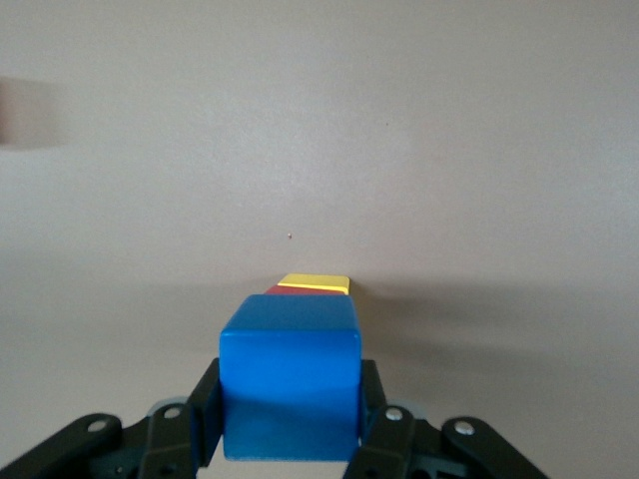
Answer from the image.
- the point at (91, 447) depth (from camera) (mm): 97
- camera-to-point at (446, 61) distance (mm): 289
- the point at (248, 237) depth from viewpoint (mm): 311
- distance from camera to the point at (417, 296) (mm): 303
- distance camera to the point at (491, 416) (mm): 303
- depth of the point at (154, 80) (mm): 309
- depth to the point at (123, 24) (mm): 308
